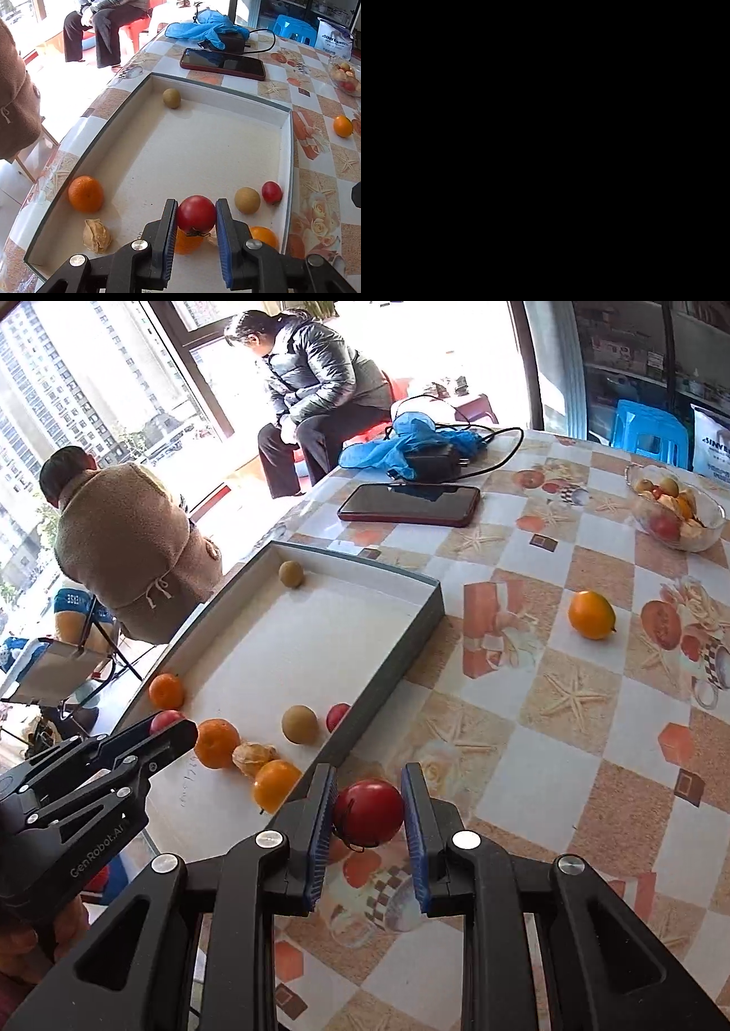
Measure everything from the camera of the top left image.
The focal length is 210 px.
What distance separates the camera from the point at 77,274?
0.192 feet

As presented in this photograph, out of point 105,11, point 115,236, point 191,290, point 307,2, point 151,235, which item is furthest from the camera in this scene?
point 307,2

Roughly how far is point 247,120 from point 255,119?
0.013 meters

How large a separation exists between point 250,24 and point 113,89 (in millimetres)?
1508

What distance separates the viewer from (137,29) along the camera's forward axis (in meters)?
1.315

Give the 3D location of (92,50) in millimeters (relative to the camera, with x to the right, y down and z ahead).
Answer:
(-797, -859, 1587)

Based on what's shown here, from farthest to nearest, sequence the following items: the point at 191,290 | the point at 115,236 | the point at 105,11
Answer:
the point at 105,11 → the point at 115,236 → the point at 191,290

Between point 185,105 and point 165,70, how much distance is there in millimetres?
103

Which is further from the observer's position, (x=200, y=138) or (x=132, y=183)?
(x=200, y=138)

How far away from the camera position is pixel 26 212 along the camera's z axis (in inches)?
7.18

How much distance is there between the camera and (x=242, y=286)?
0.207 feet

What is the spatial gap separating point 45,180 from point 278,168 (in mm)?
281

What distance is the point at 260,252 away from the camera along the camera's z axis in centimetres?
7.0

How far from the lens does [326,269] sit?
51 mm

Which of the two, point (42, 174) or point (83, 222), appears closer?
point (83, 222)

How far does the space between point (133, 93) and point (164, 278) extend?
236 mm

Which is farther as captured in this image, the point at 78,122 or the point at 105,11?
the point at 105,11

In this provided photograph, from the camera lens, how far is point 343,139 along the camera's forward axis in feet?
0.855

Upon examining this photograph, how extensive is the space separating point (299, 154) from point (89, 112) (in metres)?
0.299

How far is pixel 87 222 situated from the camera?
16.1 centimetres

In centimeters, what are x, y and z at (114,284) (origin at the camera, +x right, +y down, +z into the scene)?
(-2.3, 4.6, 5.6)

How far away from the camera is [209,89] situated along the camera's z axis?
0.276m

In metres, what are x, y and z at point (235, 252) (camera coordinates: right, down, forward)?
(0.022, 0.043, 0.073)
